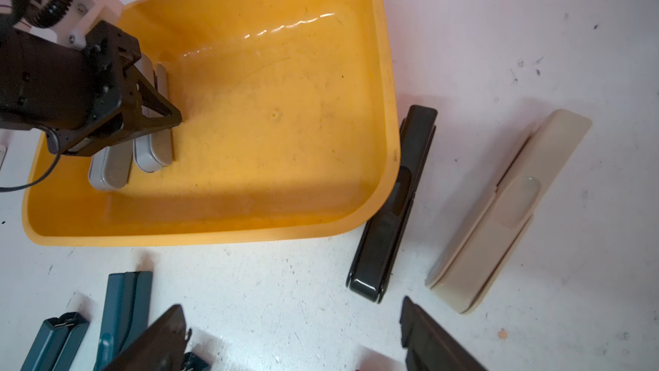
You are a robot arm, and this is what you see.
The Euclidean distance from the gripper fingertips to the beige pliers at (504, 212) is 15.5 centimetres.
Taken left-right from the claw, the storage box at (387, 108) is located 5.6 centimetres to the right.
In the tool frame, the up-or-down offset from the tool line to the storage box at (387, 108) is 5.2 centimetres up.
